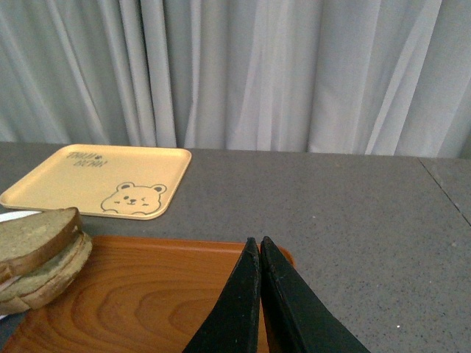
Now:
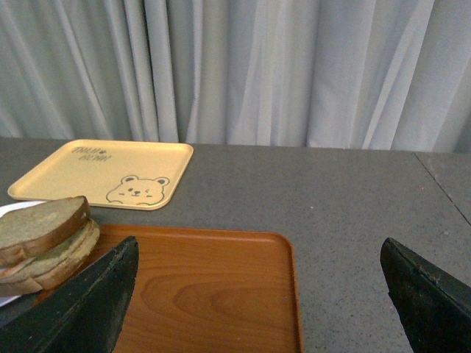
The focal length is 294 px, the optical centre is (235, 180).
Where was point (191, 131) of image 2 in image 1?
[190, 135]
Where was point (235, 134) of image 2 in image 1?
[234, 139]
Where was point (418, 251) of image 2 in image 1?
[425, 264]
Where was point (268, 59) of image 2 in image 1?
[268, 63]
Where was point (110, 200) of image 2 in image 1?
[104, 209]
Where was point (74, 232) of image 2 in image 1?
[64, 247]
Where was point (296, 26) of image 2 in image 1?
[298, 28]
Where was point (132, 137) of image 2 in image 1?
[129, 142]
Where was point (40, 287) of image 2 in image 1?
[28, 306]
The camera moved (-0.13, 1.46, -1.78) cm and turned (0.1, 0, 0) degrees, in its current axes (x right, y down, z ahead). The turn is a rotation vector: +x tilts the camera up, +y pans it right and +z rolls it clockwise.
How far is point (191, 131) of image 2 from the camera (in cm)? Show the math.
Same point in image 1: (190, 135)
Lens distortion: small
With the camera's turn undone = (190, 135) rotated by (-0.1, 0, 0) degrees = (190, 136)
Disparity in y = 136 − 131 = 5 px, too small to triangulate
Depth ≈ 68.1 cm
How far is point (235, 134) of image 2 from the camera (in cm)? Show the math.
Same point in image 1: (234, 139)
Lens distortion: small
With the camera's turn undone = (234, 139) rotated by (-0.1, 0, 0) degrees = (234, 140)
Disparity in y = 140 − 134 = 6 px, too small to triangulate
Depth ≈ 66.7 cm
